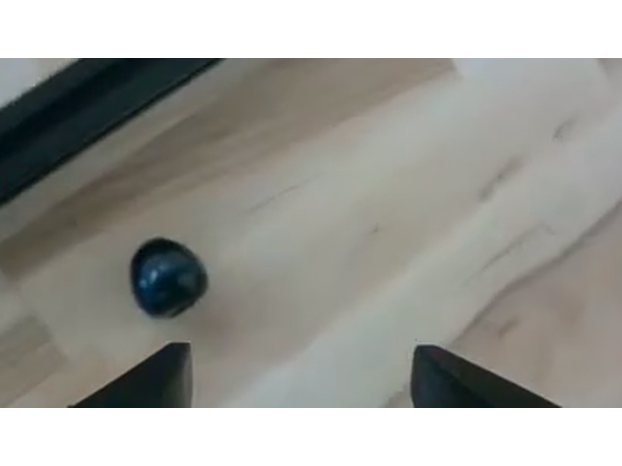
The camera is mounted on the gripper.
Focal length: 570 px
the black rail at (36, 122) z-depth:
18.8cm
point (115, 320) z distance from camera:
19.2cm
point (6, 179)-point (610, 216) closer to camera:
point (6, 179)
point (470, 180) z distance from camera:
23.1cm
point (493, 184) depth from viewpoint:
23.3cm
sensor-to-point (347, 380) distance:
21.2cm
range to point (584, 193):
24.3cm
